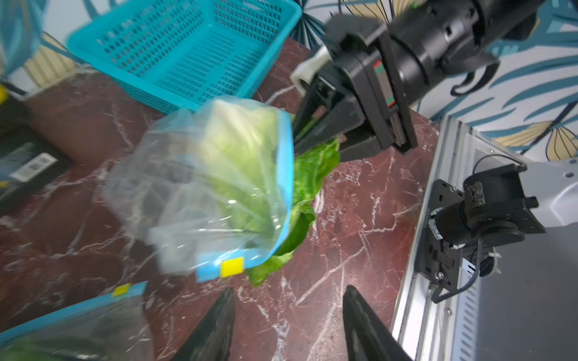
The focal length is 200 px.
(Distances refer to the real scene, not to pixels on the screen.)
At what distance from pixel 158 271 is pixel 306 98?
11.49 inches

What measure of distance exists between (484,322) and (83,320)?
0.542m

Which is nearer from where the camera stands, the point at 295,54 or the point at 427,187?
the point at 427,187

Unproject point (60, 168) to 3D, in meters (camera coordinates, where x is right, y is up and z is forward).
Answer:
(-0.343, 0.016, 0.303)

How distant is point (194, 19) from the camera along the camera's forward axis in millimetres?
473

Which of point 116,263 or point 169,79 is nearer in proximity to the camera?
point 116,263

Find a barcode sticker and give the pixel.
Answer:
[34,165]

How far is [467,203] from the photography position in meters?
0.297

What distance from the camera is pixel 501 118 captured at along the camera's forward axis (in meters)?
0.483

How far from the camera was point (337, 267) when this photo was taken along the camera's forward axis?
327 mm

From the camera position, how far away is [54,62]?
0.392m

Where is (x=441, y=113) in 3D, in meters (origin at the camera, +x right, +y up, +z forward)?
(0.413, 0.168, 0.545)

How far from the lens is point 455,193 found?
421 millimetres

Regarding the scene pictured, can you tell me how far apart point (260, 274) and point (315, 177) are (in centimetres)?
8.2

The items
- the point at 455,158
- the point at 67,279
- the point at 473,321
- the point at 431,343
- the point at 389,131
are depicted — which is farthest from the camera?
the point at 455,158

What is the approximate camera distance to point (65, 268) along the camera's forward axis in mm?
267

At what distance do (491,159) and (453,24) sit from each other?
1.786 feet

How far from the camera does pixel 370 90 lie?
0.123m
